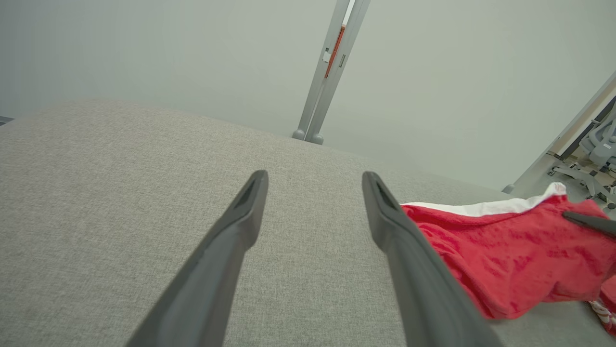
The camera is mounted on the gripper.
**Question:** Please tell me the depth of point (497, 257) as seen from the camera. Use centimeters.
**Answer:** 28.6

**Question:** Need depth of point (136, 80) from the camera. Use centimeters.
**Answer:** 65.4

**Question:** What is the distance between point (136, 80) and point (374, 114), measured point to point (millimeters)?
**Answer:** 731

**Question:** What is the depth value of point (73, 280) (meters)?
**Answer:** 0.163

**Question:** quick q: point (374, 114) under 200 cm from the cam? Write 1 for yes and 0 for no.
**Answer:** 1

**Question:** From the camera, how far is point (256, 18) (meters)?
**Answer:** 0.598

